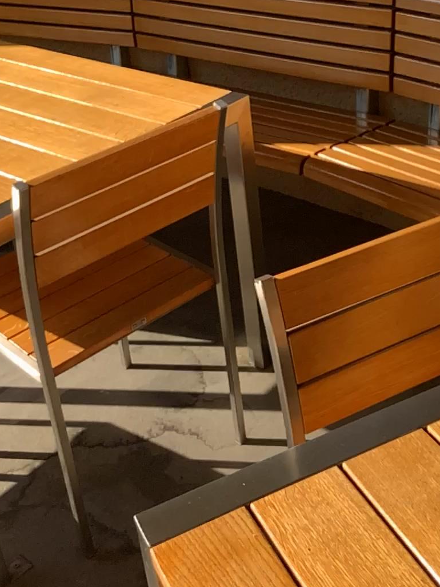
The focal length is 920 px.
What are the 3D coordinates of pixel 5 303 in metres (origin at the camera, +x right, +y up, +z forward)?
(-0.46, -0.02, 2.00)

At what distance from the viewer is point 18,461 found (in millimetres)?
2205

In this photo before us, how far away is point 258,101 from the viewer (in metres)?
2.85

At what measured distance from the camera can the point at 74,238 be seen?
1.62 meters

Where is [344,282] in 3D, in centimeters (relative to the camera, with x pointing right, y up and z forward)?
(16, 2, 118)

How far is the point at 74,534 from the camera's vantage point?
201 cm

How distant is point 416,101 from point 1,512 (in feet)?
4.92

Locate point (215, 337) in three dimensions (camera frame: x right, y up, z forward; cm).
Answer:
(-1, -12, 260)

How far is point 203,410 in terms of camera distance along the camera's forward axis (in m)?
2.29

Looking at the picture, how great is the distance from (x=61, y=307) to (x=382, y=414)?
89 centimetres

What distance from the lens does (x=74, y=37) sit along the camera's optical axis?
333 cm

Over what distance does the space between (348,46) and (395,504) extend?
191cm

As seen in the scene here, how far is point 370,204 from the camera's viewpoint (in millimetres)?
2433

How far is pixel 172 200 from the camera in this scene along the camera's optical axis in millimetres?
1751

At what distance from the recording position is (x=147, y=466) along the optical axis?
2146 millimetres
